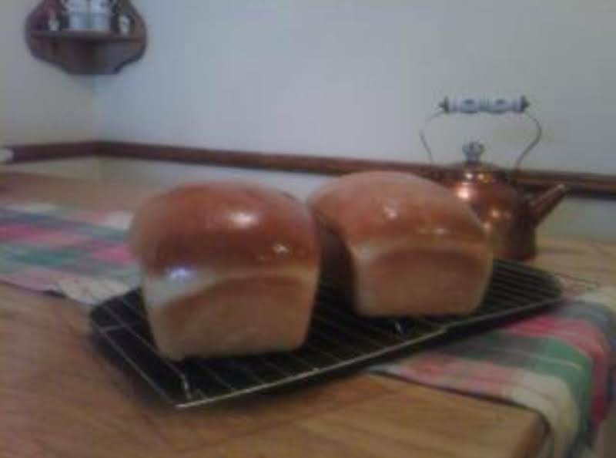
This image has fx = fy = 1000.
Grasp planning: width of the loaf of bread located at (227, 269)? In millimetres, please. No need to be exact. -> 134
From end to end, how long is the ceramic handle grip? In millimetres, please. No need to be exact. -> 109
Compare the loaf of bread located at (227, 269) with the ceramic handle grip: which one is closer to the camera? -> loaf of bread
